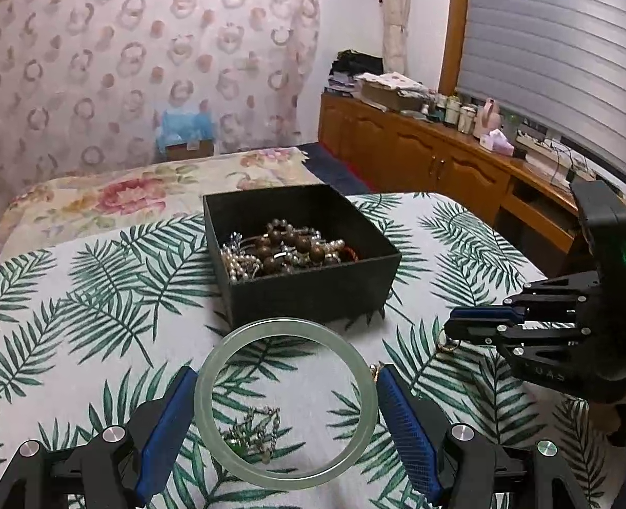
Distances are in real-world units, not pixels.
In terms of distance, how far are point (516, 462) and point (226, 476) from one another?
5.72 inches

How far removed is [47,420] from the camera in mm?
130

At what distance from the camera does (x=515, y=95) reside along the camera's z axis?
1.355 m

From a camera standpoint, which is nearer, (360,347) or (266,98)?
(360,347)

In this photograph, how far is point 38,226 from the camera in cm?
74.3

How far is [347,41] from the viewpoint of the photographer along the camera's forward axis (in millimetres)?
1969

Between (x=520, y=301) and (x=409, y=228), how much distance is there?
0.198m

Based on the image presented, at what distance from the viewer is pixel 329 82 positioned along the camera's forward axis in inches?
83.32

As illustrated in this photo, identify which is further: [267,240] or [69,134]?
[69,134]

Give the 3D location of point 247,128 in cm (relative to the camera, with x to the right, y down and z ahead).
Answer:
(-43.1, -88.2, 202.7)

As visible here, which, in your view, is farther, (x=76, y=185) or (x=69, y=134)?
(x=69, y=134)

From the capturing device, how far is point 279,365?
205 millimetres

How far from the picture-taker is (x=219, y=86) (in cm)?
180.2

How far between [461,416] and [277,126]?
7.222 ft

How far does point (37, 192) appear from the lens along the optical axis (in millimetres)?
908

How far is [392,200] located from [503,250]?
177 millimetres

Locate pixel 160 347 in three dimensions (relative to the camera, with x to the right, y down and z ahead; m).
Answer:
(-0.109, 0.065, 0.200)
